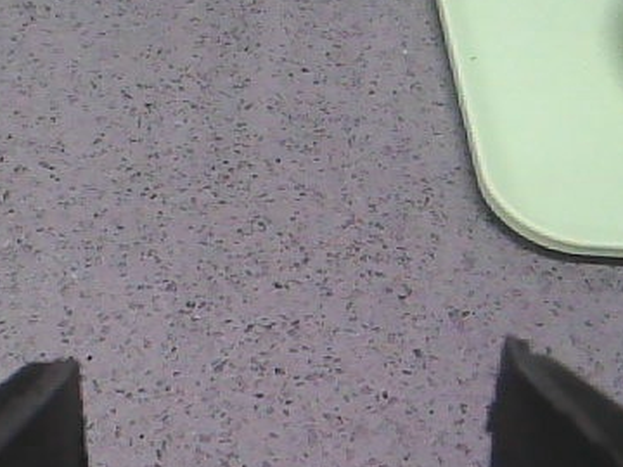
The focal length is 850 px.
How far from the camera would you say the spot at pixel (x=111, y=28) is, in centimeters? Roughly 37.3 centimeters.
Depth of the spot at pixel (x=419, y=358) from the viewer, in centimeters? Roughly 28.9 centimeters.
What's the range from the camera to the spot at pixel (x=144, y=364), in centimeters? Roughly 27.1 centimeters.
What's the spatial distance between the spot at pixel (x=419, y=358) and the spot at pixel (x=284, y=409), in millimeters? Roughly 51 millimeters.
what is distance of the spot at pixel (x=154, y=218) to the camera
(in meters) Roughly 0.309 meters.
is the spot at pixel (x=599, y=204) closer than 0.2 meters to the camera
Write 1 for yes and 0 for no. 0
